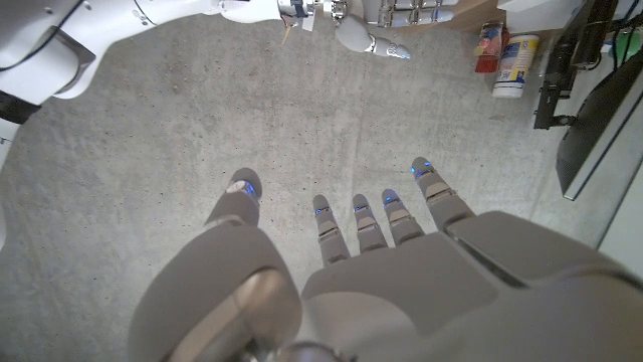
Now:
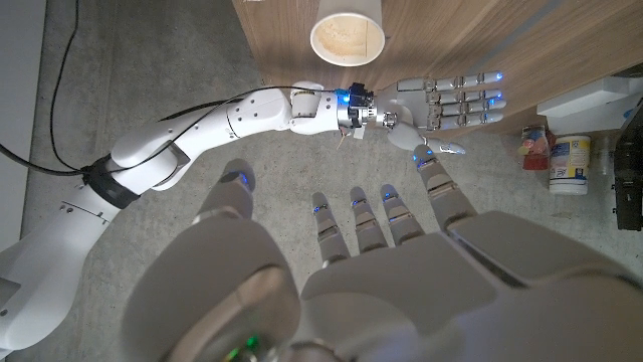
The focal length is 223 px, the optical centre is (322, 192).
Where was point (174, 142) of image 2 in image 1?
[61, 29]
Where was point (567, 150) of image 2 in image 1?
[516, 51]
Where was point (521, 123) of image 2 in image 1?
[482, 18]
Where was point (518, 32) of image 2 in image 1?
out of view
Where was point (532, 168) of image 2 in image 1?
[483, 71]
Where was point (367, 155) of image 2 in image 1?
[324, 54]
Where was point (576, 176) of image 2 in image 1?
[517, 79]
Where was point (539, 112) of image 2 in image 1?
[499, 5]
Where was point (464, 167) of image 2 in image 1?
[422, 69]
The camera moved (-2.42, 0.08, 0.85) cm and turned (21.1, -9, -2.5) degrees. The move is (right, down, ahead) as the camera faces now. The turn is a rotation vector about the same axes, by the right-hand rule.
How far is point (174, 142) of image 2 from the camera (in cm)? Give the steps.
In image 1: (61, 29)
Lens distortion: small, but non-square pixels can throw off triangulation
Depth ~ 42.8 cm
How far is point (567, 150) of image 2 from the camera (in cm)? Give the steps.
In image 1: (516, 51)
Lens distortion: small, but non-square pixels can throw off triangulation
Depth ~ 87.6 cm
